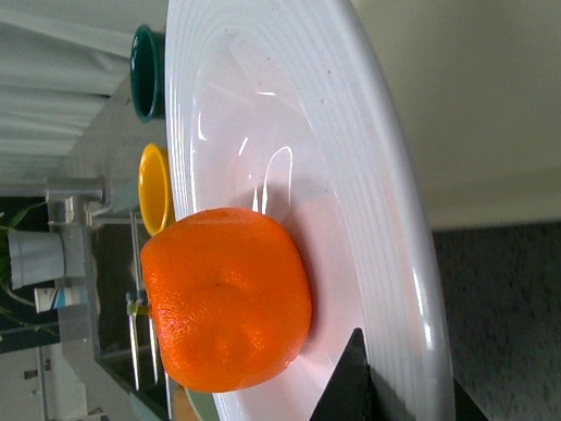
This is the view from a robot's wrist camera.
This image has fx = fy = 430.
1. Quick check: width of the orange?
A) 2.2 in
B) 3.9 in
A)
